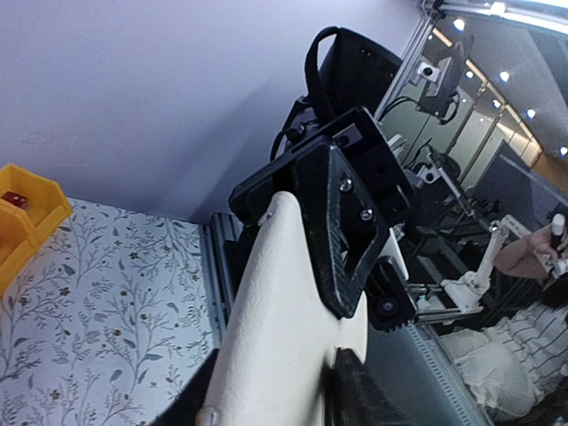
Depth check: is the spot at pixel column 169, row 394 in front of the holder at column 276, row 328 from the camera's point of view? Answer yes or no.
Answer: no
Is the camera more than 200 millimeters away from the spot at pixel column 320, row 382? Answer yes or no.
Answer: no
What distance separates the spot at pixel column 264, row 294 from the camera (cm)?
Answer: Looks like 7.7 centimeters.
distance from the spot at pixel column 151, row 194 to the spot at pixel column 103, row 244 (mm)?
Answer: Roughly 213 millimeters.
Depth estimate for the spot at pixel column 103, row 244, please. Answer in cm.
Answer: 52.0 centimeters.
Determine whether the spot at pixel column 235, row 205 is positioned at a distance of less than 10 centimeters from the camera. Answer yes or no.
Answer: no
